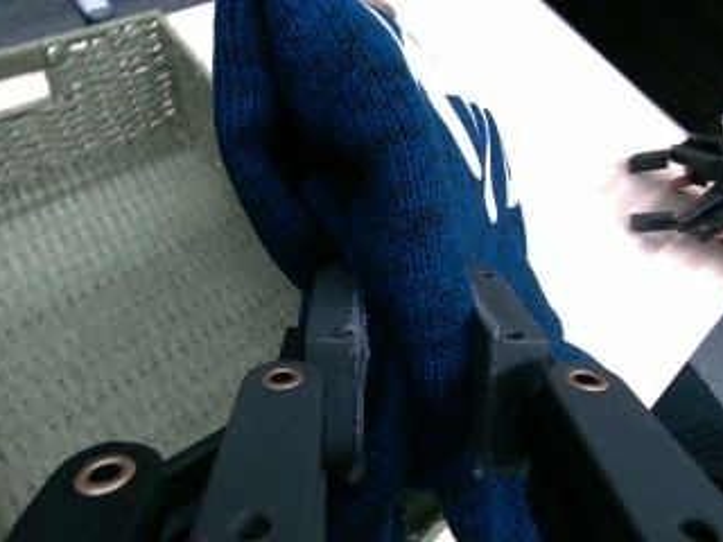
How much distance separates the camera from pixel (23, 387)? Answer in mm. Number only.
326

Give the depth of pixel (59, 147) relative to the camera. Answer in mm. Number only.
390

How much larger is the depth of pixel (721, 195) than that of pixel (330, 30)? Answer in mm. Number only.
401

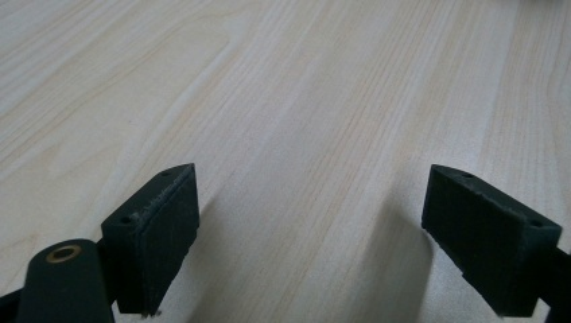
How much distance separates the camera from pixel (212, 136)? Answer in mm. Number only.
120

Give the depth of pixel (543, 210) relative to the camera. Answer in mm. Number only.
108

